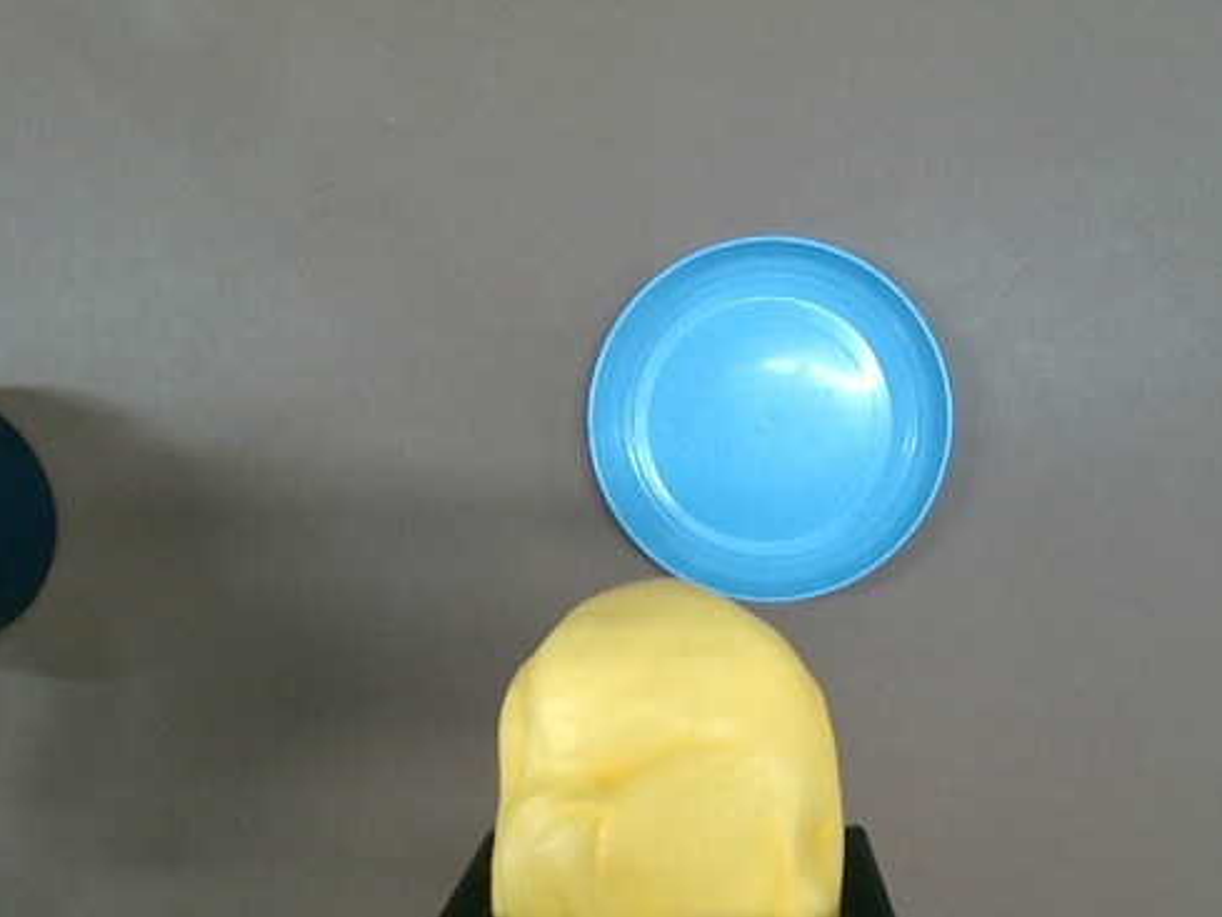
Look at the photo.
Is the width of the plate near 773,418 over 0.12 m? Yes
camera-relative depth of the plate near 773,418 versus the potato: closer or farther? Farther
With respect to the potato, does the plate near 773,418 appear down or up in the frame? Up
